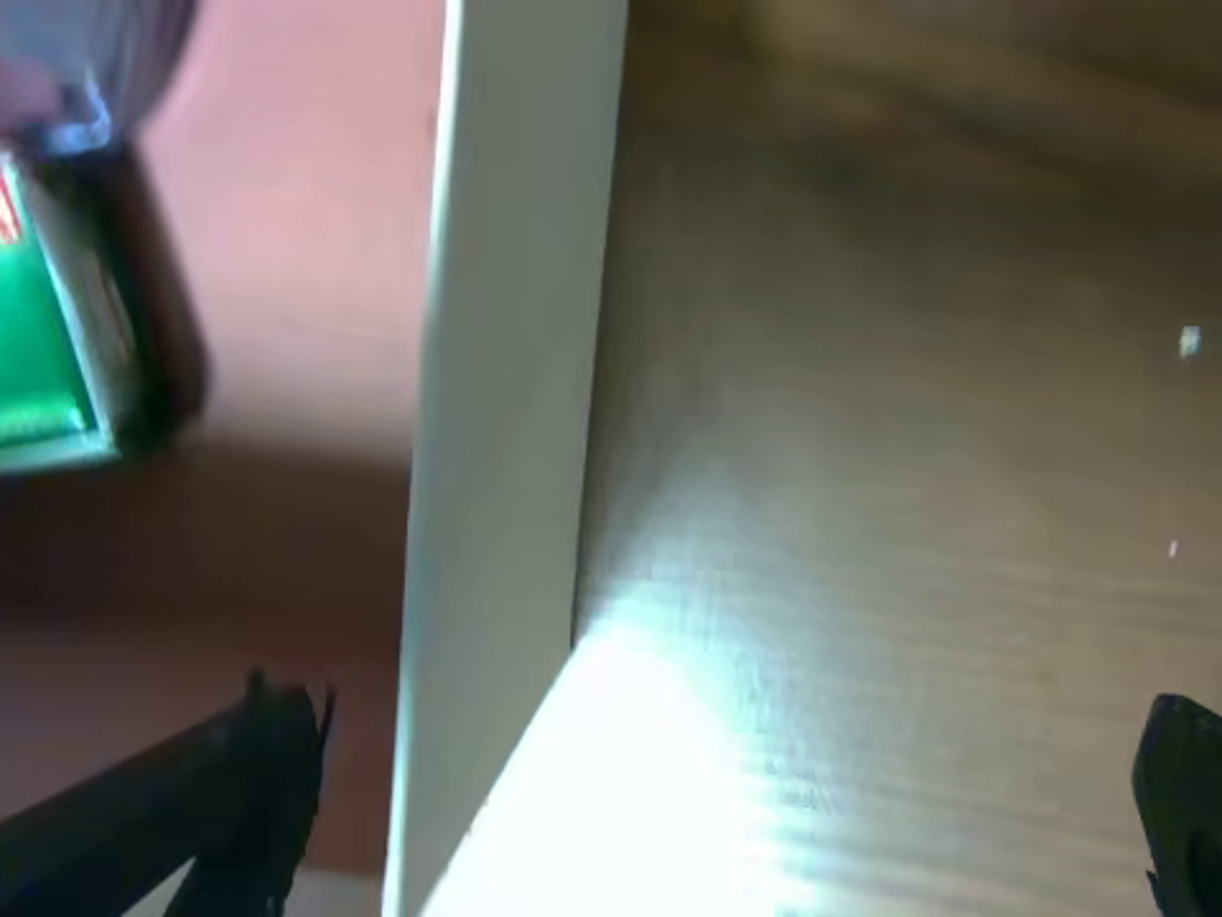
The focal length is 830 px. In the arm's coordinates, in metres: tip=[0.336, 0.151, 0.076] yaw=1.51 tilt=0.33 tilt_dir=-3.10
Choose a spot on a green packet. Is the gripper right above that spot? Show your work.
Green packet: pixel (29, 355)
Going straight down, the gripper lands at: (740, 573)
Offset right in the picture ≈ -0.132 m
Offset up in the picture ≈ 0.046 m
Picture right, in the arm's axes = (cos(yaw), sin(yaw)) = (cos(1.51), sin(1.51)) = (0.061, 0.998)
Picture up, in the arm's axes = (-sin(yaw), cos(yaw)) = (-0.998, 0.061)
Move = offset right × picture right + offset up × picture up = -0.132 × (0.061, 0.998) + 0.046 × (-0.998, 0.061) = (-0.054, -0.129) m
Goal = tip + move = (0.336, 0.151) + (-0.054, -0.129) = (0.282, 0.022) m
Length of the move = √((-0.054)² + (-0.129)²) = 0.140 m
Lined up (within 0.02 m)? 0.140 ≥ 0.02, so no
